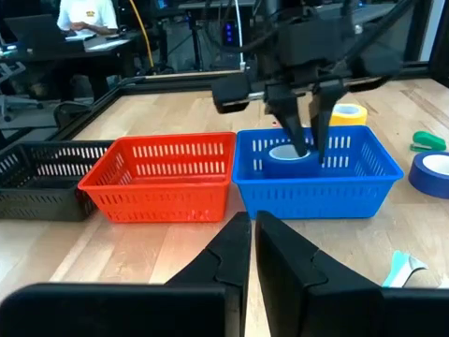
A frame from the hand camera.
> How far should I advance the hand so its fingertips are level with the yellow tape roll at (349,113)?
~36.0 centimeters.
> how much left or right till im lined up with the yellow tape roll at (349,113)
Right by 17.9 centimeters.
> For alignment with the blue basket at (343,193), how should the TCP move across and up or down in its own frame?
Right by 10.3 centimeters and down by 6.0 centimeters.
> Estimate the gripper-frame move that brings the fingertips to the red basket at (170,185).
Left by 6.0 centimeters, down by 5.6 centimeters and forward by 17.1 centimeters.
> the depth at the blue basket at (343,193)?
~28.3 centimeters.
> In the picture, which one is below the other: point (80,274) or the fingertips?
Point (80,274).
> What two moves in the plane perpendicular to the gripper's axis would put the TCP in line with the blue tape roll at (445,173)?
Right by 23.2 centimeters and down by 5.8 centimeters.
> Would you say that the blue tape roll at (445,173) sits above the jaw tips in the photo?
Yes.
